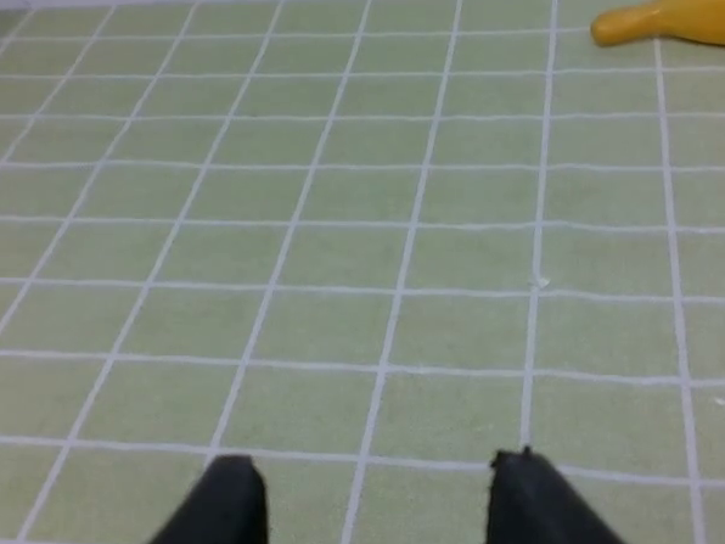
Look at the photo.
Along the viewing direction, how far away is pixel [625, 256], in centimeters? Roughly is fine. 39
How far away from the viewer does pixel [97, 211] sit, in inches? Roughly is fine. 18
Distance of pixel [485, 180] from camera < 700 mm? yep
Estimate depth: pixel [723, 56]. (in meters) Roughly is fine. 0.49
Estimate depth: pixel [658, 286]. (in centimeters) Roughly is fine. 37
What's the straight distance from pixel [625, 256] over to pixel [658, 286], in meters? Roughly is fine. 0.02
